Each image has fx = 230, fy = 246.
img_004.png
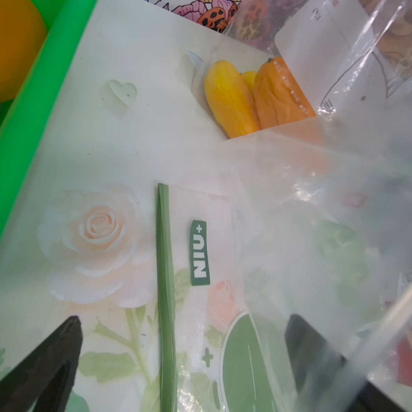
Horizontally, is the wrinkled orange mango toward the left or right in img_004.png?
Right.
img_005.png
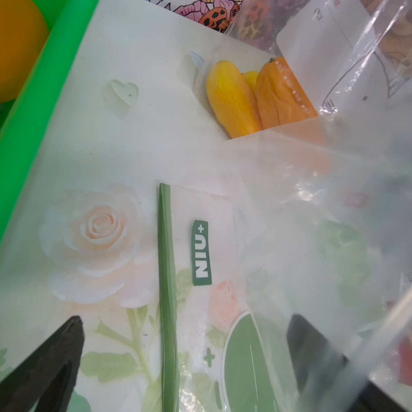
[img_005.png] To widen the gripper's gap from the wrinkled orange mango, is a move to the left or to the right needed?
Left.
